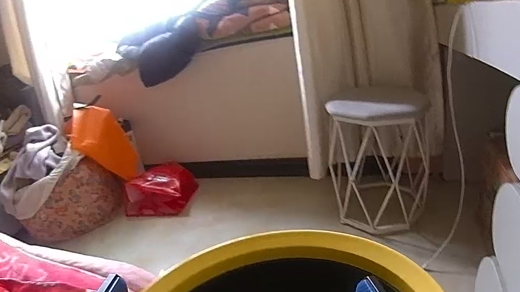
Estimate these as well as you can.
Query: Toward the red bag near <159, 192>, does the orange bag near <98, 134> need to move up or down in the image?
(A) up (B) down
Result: (B) down
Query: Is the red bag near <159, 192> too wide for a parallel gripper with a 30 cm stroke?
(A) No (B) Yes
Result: (B) Yes
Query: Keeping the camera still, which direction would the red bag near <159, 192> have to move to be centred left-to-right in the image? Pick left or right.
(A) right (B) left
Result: (A) right
